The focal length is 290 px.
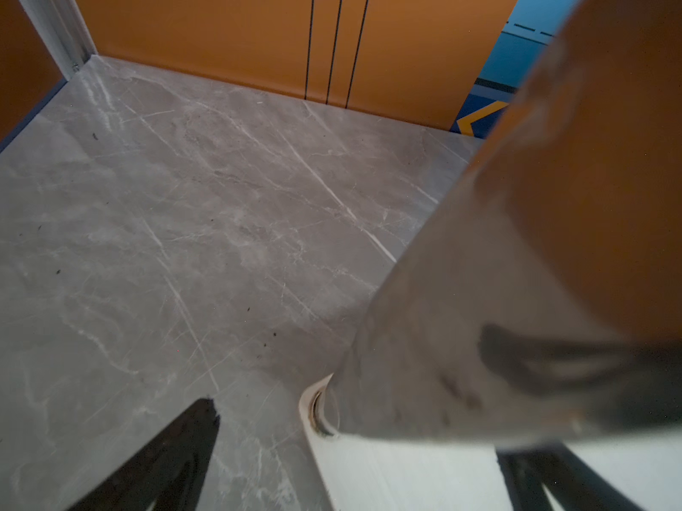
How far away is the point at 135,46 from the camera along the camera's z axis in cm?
45.1

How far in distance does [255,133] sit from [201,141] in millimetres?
71

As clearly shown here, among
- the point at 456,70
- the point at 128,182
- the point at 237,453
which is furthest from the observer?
the point at 456,70

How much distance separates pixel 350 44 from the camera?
0.434 meters

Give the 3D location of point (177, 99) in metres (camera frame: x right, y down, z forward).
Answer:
(-0.231, -0.207, 0.415)

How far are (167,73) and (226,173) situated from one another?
21.0 centimetres

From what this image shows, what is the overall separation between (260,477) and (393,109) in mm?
523

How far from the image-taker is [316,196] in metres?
0.374

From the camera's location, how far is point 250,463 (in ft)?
0.751

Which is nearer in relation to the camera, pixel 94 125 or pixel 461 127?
pixel 94 125

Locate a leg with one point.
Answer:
(442,310)

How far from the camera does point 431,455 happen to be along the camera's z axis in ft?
0.818

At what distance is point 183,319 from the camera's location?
0.272 meters

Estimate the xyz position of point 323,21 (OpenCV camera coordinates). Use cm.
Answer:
(-2.5, -31.7, 41.1)

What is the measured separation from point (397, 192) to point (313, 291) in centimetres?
18.9

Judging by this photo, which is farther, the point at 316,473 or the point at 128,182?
the point at 128,182

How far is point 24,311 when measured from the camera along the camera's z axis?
0.833 ft

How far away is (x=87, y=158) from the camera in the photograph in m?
0.340
